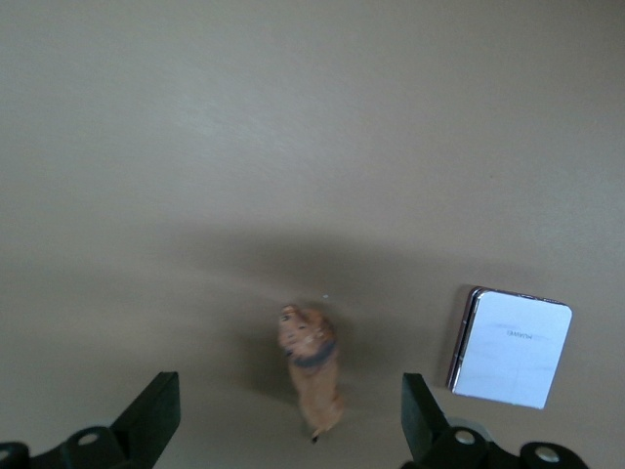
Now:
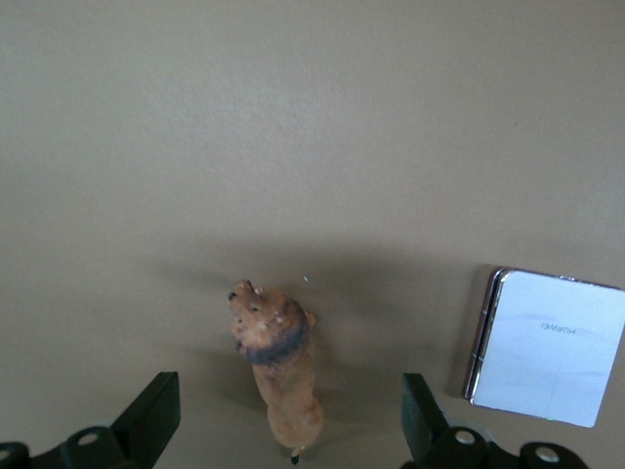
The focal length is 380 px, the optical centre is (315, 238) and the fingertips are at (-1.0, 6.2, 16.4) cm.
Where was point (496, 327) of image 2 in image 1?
[473, 334]
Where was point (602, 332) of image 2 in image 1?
[551, 337]
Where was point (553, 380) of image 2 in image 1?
[515, 374]
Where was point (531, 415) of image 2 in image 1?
[498, 401]
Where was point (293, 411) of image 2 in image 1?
[323, 401]
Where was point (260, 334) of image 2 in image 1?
[308, 346]
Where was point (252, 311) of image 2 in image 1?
[300, 328]
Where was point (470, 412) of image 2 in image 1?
[455, 404]
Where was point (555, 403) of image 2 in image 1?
[515, 390]
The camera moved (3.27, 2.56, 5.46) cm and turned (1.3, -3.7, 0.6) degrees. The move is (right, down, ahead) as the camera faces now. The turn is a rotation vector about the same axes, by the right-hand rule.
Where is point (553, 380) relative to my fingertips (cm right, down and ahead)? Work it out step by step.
Same point in image 1: (515, 374)
Lens distortion: small
Corrected for the turn = (515, 374) rotated by (-1.3, 3.7, -0.6) degrees = (551, 387)
Disparity in y = 387 − 380 = 7 px, too small to triangulate
Estimated depth ≈ 22.2 cm
Right of the camera ≈ 14.1 cm
Down from the camera ≈ 8.4 cm
From the fingertips = (right, down, depth) − fingertips = (14.1, 8.4, 22.2) − (-1.0, 6.2, 16.4) = (15.1, 2.2, 5.8) cm
Between the fingers? no
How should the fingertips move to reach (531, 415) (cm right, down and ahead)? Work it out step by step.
Same point in image 1: (498, 401)
Lens distortion: small
Corrected for the turn = (498, 401) rotated by (-1.3, 3.7, -0.6) degrees = (533, 415)
Disparity in x = 533 − 531 = 2 px, too small to triangulate
Estimated depth ≈ 22.8 cm
Right of the camera ≈ 13.1 cm
Down from the camera ≈ 10.8 cm
From the fingertips = (right, down, depth) − fingertips = (13.1, 10.8, 22.8) − (-1.0, 6.2, 16.4) = (14.1, 4.6, 6.4) cm
Between the fingers? no
